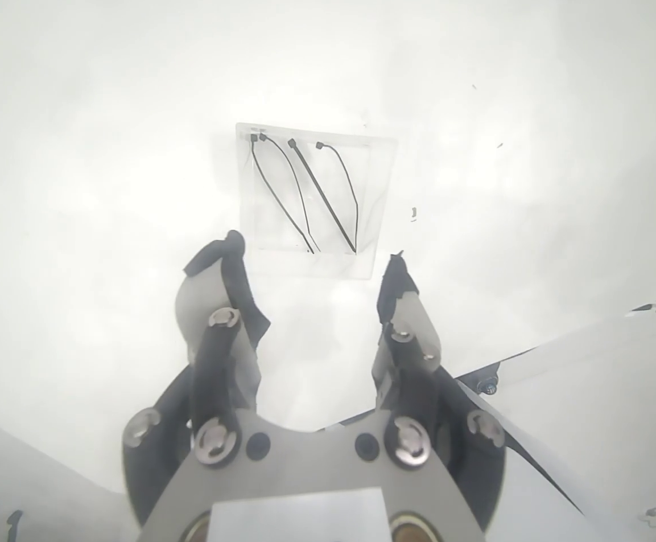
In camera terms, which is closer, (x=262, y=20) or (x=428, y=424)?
(x=428, y=424)

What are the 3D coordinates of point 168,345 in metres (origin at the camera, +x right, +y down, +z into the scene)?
(-0.154, 0.072, 0.238)

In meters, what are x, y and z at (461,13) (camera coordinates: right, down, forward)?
(0.082, -0.160, 0.159)

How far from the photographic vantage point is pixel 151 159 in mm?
171

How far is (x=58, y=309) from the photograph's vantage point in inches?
8.22

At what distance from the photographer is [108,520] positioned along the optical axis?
60.32 inches

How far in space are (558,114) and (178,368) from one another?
388mm

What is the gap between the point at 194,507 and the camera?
0.167 ft

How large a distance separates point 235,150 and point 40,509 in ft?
8.237

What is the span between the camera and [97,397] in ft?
0.833

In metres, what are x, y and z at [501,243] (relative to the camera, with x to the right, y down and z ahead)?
(0.154, -0.024, 0.233)

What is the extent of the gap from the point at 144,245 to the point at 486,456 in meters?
0.236

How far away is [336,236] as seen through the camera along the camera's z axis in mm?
212

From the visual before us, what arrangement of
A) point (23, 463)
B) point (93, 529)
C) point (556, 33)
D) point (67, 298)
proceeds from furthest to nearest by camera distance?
1. point (93, 529)
2. point (23, 463)
3. point (67, 298)
4. point (556, 33)

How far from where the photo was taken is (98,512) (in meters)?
1.490

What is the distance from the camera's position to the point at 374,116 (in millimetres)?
177

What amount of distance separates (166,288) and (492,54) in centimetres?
29.8

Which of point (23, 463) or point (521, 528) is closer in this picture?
point (521, 528)

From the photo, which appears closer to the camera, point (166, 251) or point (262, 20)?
point (262, 20)

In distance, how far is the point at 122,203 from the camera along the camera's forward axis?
0.180 metres

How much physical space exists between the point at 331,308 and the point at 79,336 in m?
0.233

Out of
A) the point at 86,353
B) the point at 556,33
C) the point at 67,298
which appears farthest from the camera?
the point at 86,353

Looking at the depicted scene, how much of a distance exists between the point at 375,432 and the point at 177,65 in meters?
0.216
